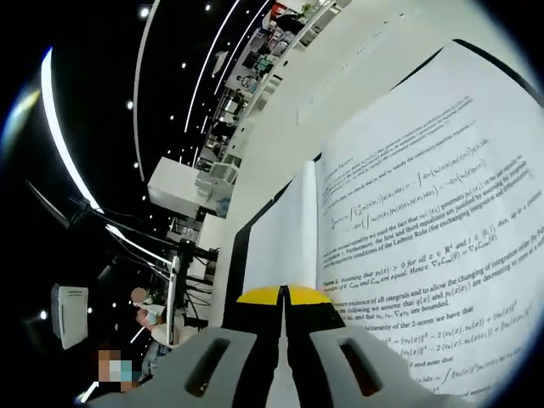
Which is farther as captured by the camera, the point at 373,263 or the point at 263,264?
the point at 263,264

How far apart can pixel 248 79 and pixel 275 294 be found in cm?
610.6

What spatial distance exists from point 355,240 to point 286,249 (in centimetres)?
8.3

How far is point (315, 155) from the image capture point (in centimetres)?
19.5

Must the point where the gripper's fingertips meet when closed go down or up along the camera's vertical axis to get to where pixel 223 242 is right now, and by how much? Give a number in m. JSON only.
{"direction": "down", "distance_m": 0.044}

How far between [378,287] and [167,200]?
16.025ft

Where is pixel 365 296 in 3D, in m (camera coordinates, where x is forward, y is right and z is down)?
(0.075, 0.043, 0.044)

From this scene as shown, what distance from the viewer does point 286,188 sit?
23.4cm

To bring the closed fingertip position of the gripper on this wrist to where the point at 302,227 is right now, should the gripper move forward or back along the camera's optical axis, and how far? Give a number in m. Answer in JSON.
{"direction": "forward", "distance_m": 0.024}

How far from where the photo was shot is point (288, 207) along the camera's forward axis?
0.636ft

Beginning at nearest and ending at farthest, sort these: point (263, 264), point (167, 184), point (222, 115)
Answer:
point (263, 264)
point (167, 184)
point (222, 115)

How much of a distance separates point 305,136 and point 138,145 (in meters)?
3.99

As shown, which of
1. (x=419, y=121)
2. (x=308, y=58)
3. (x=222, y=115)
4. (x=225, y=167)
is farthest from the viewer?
(x=222, y=115)

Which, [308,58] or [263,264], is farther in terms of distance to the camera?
[308,58]

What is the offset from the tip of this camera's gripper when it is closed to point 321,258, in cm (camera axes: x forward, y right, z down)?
(-1.1, 2.4, -2.8)

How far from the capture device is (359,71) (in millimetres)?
157

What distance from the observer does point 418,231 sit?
6.2 cm

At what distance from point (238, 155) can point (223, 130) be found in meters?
2.04

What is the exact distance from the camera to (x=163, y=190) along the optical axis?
3.70 meters

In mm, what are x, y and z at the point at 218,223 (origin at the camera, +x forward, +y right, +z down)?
(1922, -685, 171)

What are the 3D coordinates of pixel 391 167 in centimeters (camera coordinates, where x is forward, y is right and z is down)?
(8.6, 6.4, -2.3)

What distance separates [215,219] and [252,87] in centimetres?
478.0

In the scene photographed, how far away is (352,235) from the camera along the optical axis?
9.8 cm

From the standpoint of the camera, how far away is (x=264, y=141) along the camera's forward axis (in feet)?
1.55

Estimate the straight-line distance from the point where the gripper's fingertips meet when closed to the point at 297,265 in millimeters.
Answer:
23

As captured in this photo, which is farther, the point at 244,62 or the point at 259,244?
the point at 244,62

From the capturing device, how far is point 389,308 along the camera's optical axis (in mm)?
60
